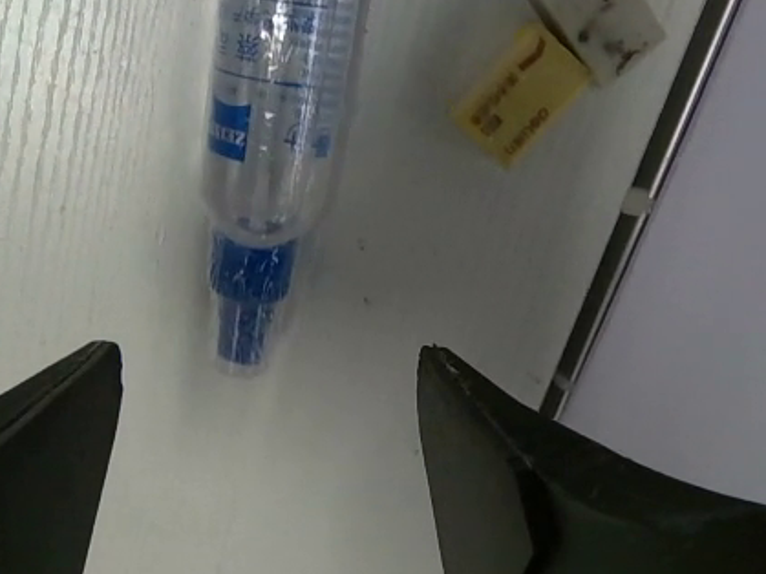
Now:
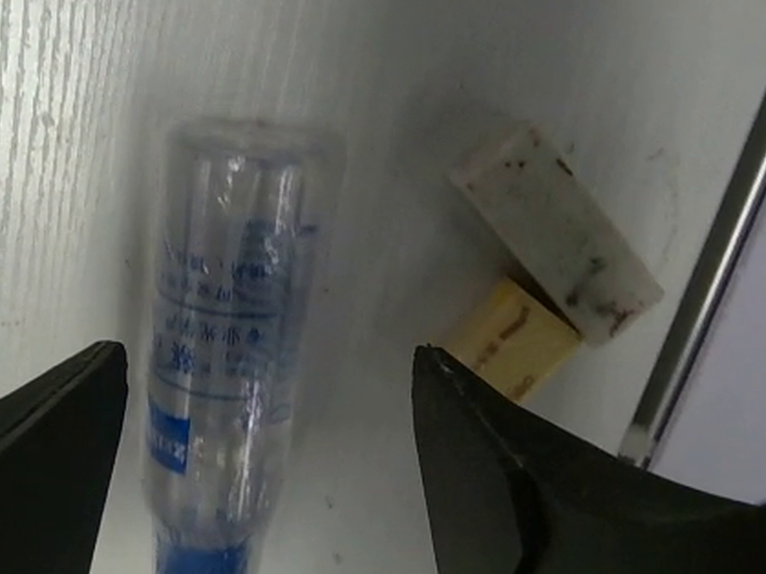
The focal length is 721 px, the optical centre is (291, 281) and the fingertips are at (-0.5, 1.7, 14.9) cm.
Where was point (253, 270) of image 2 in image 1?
out of view
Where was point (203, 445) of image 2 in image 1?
[260, 135]
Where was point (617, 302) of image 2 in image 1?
[623, 41]
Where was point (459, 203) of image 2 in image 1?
out of view
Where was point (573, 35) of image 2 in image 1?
out of view
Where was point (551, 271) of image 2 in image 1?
[565, 7]
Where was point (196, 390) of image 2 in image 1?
[257, 77]
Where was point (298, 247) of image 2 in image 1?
out of view
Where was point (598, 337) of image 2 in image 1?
[606, 75]
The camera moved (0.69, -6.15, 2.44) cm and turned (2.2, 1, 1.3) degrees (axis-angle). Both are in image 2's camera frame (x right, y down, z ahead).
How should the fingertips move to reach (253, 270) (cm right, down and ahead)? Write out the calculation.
In image 1: out of view, so can't triangulate
Depth by eye ≈ 13.5 cm
Right of the camera = (x - centre x) * depth / focal length = (253 - 291) * 13.5 / 721 = -0.7 cm
Down from the camera = (y - centre y) * depth / focal length = (270 - 281) * 13.5 / 721 = -0.2 cm
Offset = (right, down, depth) - fingertips = (-0.7, -0.2, 13.5) - (-0.5, 1.7, 14.9) = (-0.2, -1.9, -1.4) cm
Between the fingers? no
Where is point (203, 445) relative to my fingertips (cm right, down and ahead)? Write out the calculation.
In image 1: (260, 135)
Lens distortion: small
Corrected for the turn = (260, 135) rotated by (-2.2, -1, -1.3) degrees = (245, 164)
Parallax in y = 164 - 445 = -281 px
Pixels from centre = 164 - 281 = -117 px
Depth = (focal length * move down - pixels from centre * move ahead) / parallax = (721 * (-6.15) - (-117) * 2.44) / (-281) = (-4434.15 - (-285.48)) / (-281) = -4148.67 / (-281) = 14.8 cm
Right of the camera = (x - centre x) * depth / focal length = (203 - 291) * 14.8 / 721 = -1.8 cm
Down from the camera = (y - centre y) * depth / focal length = (445 - 281) * 14.8 / 721 = 3.4 cm
Offset = (right, down, depth) - fingertips = (-1.8, 3.4, 14.8) - (-0.5, 1.7, 14.9) = (-1.3, 1.7, -0.1) cm
Between the fingers? yes
